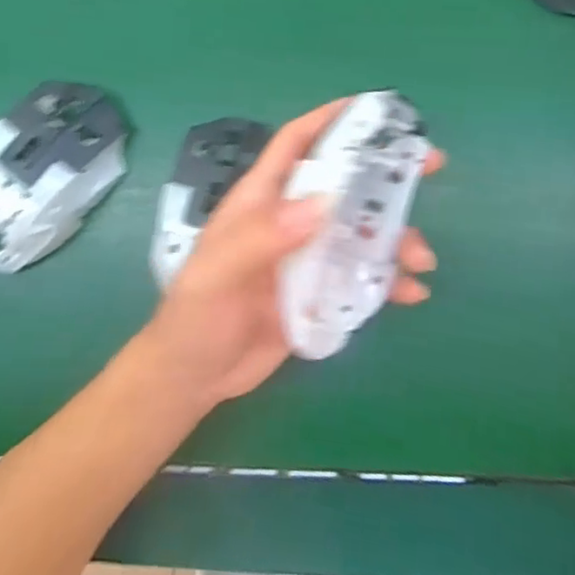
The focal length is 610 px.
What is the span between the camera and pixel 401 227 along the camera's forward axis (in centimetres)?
28.0

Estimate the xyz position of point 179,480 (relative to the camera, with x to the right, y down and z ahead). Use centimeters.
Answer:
(-6.0, 9.8, 36.3)

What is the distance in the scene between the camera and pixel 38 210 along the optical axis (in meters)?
0.325

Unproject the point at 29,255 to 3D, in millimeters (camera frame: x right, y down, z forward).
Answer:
(-147, -23, 346)

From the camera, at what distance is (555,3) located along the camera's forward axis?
31.6cm

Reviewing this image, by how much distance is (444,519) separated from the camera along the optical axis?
36.0 cm

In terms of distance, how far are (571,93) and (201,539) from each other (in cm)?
35.9

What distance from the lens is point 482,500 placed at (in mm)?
358

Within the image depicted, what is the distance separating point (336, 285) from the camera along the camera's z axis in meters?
0.284

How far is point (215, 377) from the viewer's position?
0.282 meters

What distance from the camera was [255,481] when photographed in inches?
14.46

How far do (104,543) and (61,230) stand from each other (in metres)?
0.165

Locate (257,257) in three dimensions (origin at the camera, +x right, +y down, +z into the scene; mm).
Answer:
(-12, -14, 231)

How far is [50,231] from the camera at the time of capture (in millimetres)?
335
